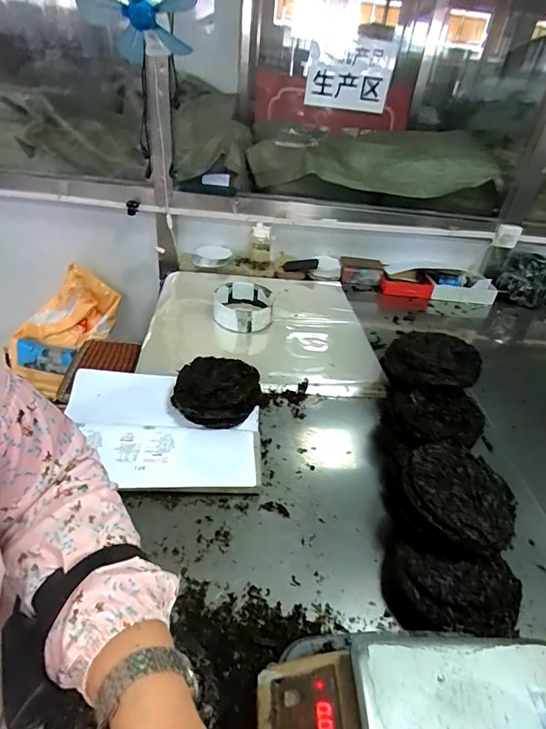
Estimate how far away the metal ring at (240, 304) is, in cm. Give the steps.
Edge pixels: (213, 306), (273, 306)
Actual span: about 21.1 cm
Apparent span = 273 - 213 = 60 px
Focal length: about 420 px
Depth = focal length * actual span / apparent span = 420 * 21.1 / 60 = 147.7 cm
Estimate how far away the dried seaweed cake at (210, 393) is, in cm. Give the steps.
Edge pixels: (170, 396), (261, 396)
Actual span: about 22.9 cm
Apparent span = 261 - 170 = 91 px
Depth = focal length * actual span / apparent span = 420 * 22.9 / 91 = 105.7 cm
